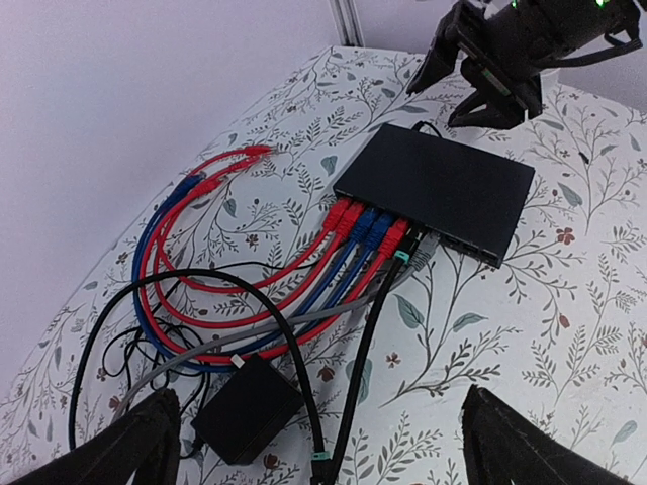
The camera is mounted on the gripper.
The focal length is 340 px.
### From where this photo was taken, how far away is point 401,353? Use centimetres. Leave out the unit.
23.3

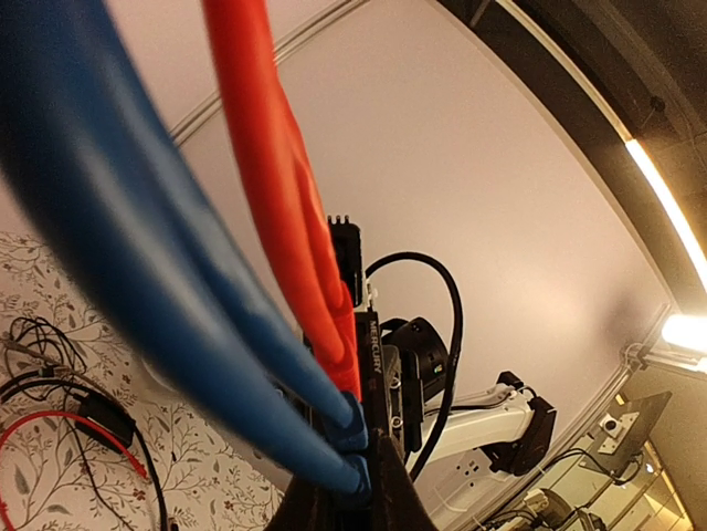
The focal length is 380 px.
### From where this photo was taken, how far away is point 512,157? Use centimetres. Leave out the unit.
72.1

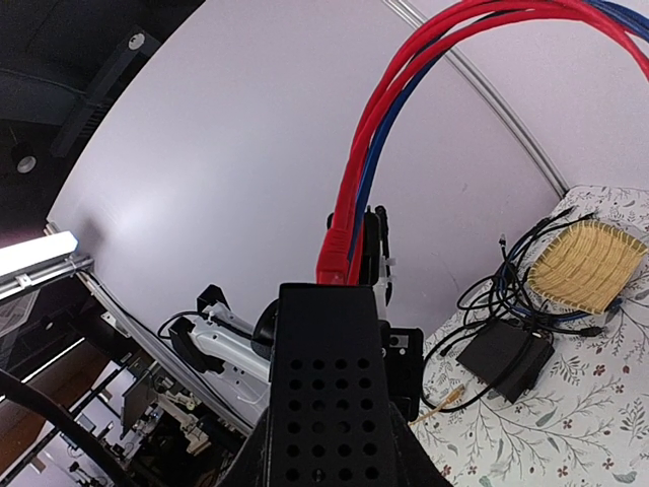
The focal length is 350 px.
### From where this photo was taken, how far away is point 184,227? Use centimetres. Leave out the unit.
76.6

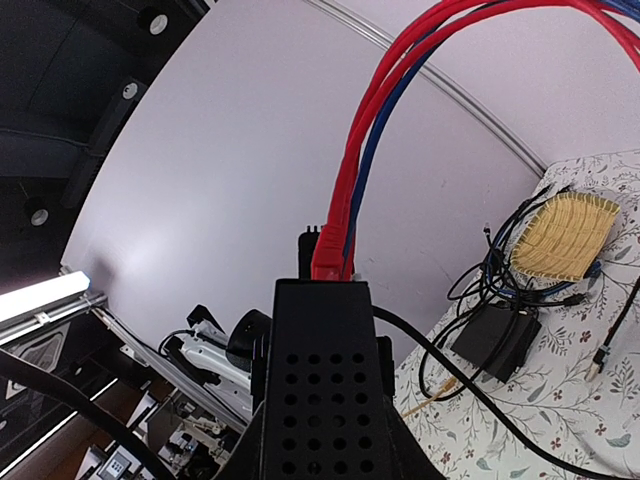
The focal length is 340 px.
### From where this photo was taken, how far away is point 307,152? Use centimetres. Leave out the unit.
76.3

